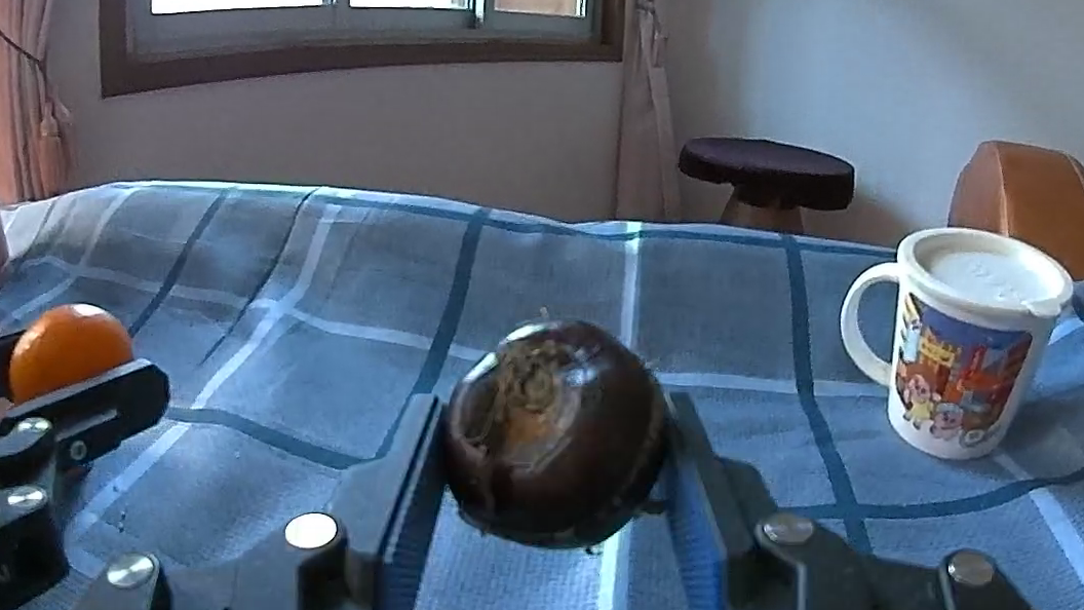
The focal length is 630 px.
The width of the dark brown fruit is 3.9 centimeters.
